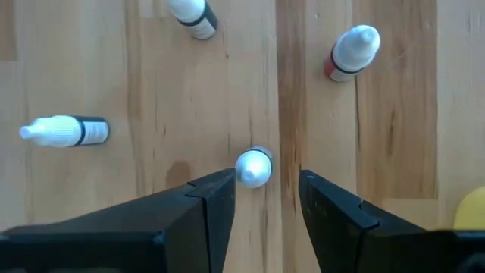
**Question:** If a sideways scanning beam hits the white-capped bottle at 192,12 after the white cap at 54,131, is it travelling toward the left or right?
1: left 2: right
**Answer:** 2

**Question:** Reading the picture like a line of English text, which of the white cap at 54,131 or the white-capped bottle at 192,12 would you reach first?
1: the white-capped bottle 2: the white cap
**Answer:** 2

